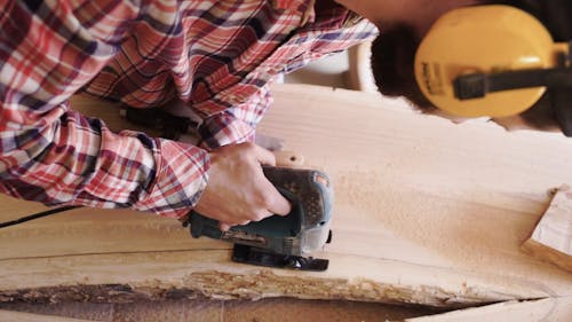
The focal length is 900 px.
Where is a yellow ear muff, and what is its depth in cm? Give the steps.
Position in the image: (484, 56)
Edge pixels: (415, 72), (566, 47)
Span in pixels = sqrt((566 - 415)^2 + (72 - 47)^2) = 153 px
Physical span: about 11.0 cm
Distance from the camera = focal length * physical span / span in pixels = 900 * 11.0 / 153 = 64.7 cm
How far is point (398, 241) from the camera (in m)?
0.964
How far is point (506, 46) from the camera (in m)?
0.640
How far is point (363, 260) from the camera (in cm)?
95.4
